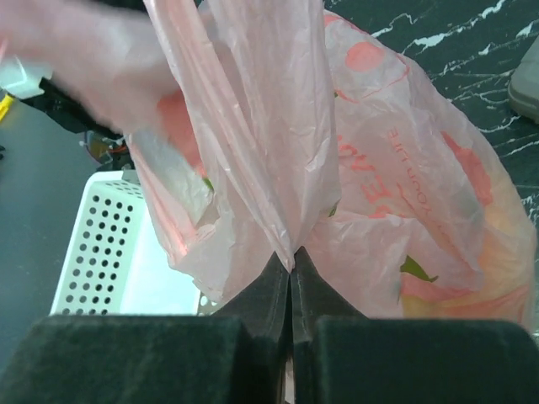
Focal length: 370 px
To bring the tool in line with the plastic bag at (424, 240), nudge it right.
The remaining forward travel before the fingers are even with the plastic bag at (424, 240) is 1.0 inches.
